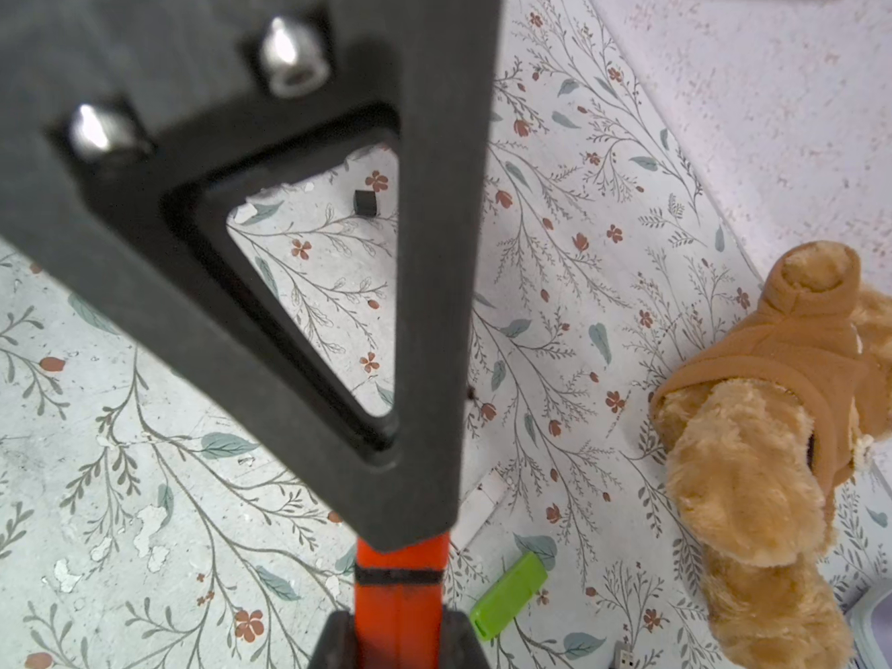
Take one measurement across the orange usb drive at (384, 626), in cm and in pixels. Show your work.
Real size ≈ 1.7 cm
Opposite edges: (355, 625), (439, 630)
Apparent size = √((439 − 355)² + (630 − 625)²) = 84 px
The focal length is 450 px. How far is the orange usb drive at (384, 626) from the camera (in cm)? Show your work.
Depth = focal length × real size ÷ apparent size = 450 × 1.7 ÷ 84 = 9.1 cm
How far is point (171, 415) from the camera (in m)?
0.248
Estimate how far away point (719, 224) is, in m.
0.440
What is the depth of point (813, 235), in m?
0.421
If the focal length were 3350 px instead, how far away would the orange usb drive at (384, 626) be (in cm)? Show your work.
Depth = focal length × real size ÷ apparent size = 3350 × 1.7 ÷ 84 = 67.8 cm
